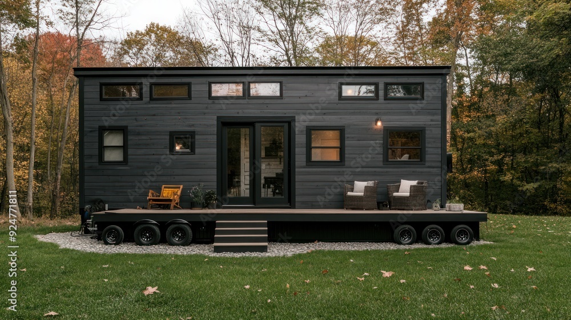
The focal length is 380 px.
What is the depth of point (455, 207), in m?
7.91
